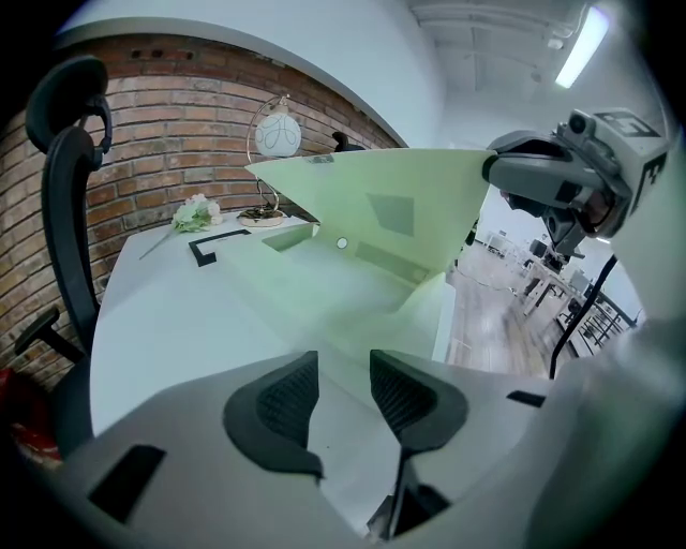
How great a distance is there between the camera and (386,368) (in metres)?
0.09

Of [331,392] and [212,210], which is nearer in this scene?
[331,392]

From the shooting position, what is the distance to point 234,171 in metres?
0.51

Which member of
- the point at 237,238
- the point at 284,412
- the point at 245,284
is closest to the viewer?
the point at 284,412

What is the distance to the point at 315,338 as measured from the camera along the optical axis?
0.414ft

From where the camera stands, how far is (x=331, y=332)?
0.12 meters

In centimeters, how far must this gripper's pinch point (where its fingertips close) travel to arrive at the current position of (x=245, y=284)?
14.4

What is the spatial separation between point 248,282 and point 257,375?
0.408ft

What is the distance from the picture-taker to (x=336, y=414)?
0.11m

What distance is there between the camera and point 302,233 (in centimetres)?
32.9

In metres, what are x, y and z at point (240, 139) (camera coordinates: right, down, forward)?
(-0.401, -0.523, 0.458)

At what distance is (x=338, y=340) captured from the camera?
0.393ft

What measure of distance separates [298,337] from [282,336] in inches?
1.20

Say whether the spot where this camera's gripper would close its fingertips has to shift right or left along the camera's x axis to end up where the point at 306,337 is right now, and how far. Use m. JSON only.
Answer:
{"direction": "left", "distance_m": 0.041}

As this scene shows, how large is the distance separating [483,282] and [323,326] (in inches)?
115.50

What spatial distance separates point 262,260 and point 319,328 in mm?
127

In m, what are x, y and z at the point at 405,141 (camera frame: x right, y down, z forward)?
(0.568, -1.215, 1.178)

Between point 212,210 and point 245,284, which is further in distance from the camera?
point 212,210

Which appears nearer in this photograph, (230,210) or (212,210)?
(212,210)

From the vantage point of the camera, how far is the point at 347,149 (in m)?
0.69

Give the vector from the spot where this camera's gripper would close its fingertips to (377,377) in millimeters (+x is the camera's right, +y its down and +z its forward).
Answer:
(16, 18, -12)

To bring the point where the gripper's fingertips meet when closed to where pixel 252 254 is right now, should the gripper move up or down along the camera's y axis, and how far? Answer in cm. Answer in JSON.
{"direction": "up", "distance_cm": 7.9}

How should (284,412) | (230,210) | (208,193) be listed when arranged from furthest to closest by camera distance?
(230,210) > (208,193) > (284,412)

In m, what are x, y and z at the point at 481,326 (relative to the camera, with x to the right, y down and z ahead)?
(1.396, 0.536, 1.295)

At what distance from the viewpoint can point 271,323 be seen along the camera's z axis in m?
0.17

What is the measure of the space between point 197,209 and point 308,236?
0.36 metres

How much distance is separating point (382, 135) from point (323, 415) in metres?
1.64
